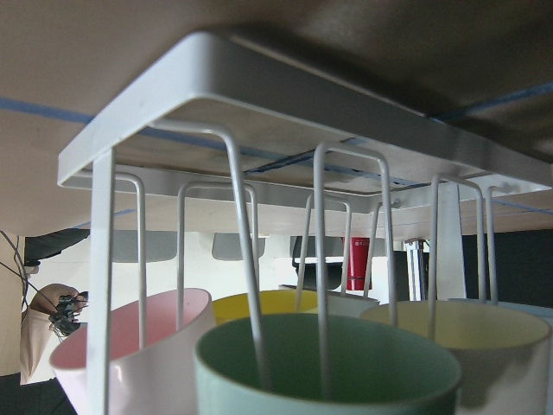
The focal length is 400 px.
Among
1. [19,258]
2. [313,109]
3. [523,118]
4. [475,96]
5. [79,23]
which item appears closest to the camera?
[79,23]

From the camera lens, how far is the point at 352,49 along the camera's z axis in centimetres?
9.7

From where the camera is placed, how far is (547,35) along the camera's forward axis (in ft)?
0.305

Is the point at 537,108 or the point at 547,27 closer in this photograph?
the point at 547,27

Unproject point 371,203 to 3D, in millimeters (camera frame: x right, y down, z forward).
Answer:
(74, -5, 315)

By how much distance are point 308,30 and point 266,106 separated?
0.019m

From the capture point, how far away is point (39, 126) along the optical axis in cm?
14.3

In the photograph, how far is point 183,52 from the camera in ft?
0.286

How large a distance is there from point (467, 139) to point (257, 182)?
0.411 feet

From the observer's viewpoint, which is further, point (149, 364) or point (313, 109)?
point (149, 364)

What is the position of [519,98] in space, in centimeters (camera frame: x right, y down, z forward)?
(7.8, -3.6, 12.9)

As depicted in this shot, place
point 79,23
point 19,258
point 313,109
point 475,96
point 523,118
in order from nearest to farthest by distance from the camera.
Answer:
point 79,23 → point 313,109 → point 475,96 → point 523,118 → point 19,258

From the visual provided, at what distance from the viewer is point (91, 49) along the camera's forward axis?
0.308ft

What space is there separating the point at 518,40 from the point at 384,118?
4.0 cm

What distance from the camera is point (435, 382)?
12.1cm

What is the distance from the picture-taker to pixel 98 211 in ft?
0.432

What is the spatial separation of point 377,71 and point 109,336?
111 mm

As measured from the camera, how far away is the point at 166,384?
0.163 m

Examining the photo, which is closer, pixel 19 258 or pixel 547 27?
pixel 547 27

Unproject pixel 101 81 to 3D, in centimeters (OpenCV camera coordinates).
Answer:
(-4.8, -3.5, 11.0)

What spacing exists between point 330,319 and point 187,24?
120 mm

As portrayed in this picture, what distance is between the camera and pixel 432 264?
0.195 metres

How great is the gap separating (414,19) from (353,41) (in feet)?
0.046
